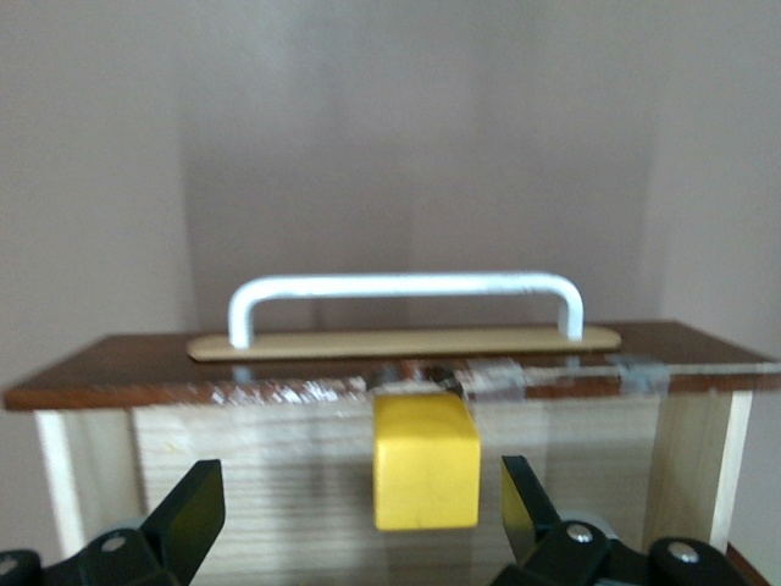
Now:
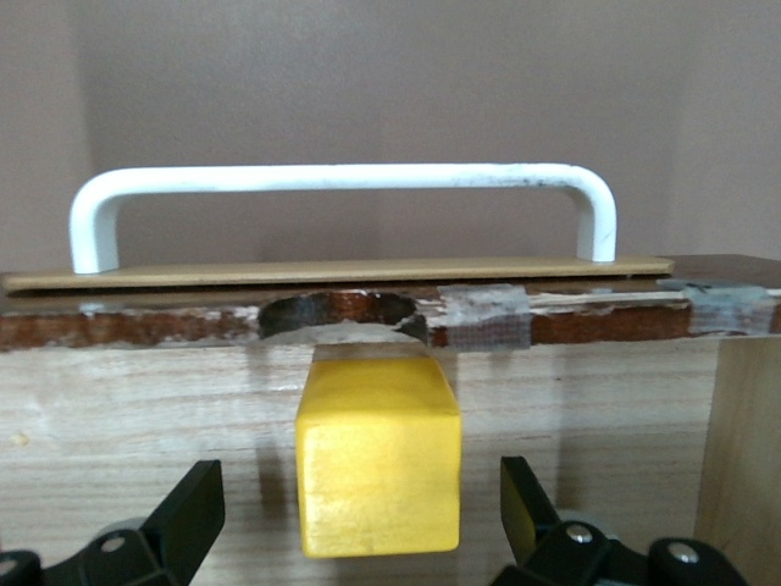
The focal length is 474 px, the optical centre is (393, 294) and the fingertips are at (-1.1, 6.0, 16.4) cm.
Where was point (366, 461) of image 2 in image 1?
[418, 467]
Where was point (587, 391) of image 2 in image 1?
[567, 417]
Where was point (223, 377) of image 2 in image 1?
[310, 406]
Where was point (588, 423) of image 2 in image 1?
[568, 439]
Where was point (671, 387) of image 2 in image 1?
[627, 415]
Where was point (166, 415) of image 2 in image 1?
[269, 433]
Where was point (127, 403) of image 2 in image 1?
[243, 424]
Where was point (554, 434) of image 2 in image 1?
[543, 447]
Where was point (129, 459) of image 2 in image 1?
[242, 463]
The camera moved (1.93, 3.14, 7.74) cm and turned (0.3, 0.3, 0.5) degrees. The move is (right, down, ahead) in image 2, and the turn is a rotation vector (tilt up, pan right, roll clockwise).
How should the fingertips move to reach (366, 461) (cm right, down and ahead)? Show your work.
Same point in image 1: (418, 467)
Lens distortion: small
Corrected for the turn = (418, 467) rotated by (-0.3, -0.3, -0.5) degrees = (417, 470)
Shift in x = 417 − 366 = 51 px
Pixels from centre = 417 − 393 = 24 px
Depth = (focal length × move right − pixels from centre × move ahead) / shift = (474 × 1.93 − 24 × 7.74) / 51 = (914.82 − 185.76) / 51 = 729.06 / 51 = 14.3 cm
Right of the camera = (x − centre x) × depth / focal length = (366 − 393) × 14.3 / 474 = -0.8 cm
Down from the camera = (y − centre y) × depth / focal length = (461 − 294) × 14.3 / 474 = 5.0 cm
From the fingertips = (right, down, depth) − fingertips = (-0.8, 5.0, 14.3) − (-1.1, 6.0, 16.4) = (0.3, -1.0, -2.1) cm
Between the fingers? maybe
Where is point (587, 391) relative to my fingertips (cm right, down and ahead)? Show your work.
Same point in image 1: (567, 417)
Lens distortion: small
Corrected for the turn = (567, 417) rotated by (-0.3, -0.3, -0.5) degrees = (566, 418)
Shift in y = 418 − 391 = 27 px
Pixels from centre = 418 − 294 = 124 px
Depth = (focal length × move down − pixels from centre × move ahead) / shift = (474 × 3.14 − 124 × 7.74) / 27 = (1488.36 − 959.76) / 27 = 528.6 / 27 = 19.6 cm
Right of the camera = (x − centre x) × depth / focal length = (587 − 393) × 19.6 / 474 = 8.0 cm
Down from the camera = (y − centre y) × depth / focal length = (391 − 294) × 19.6 / 474 = 4.0 cm
From the fingertips = (right, down, depth) − fingertips = (8.0, 4.0, 19.6) − (-1.1, 6.0, 16.4) = (9.1, -2.0, 3.2) cm
Between the fingers? no
